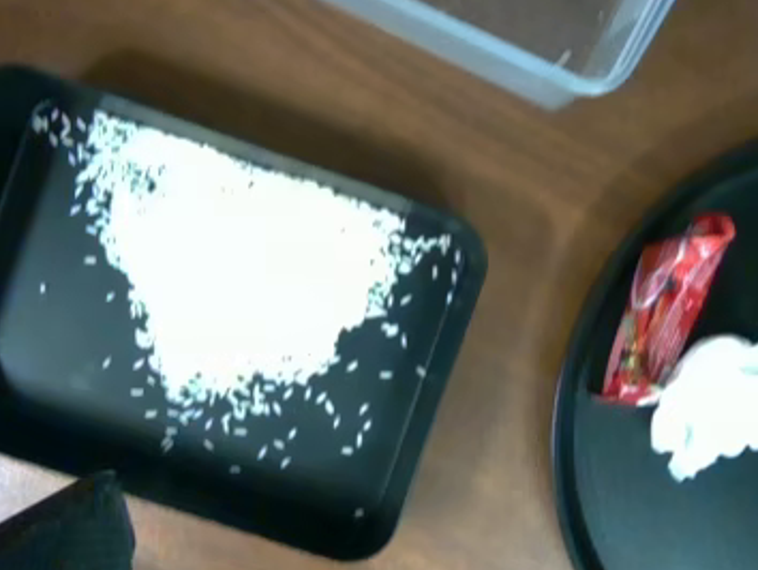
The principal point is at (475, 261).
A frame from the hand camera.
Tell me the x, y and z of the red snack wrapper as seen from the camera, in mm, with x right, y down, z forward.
(106, 3, 362)

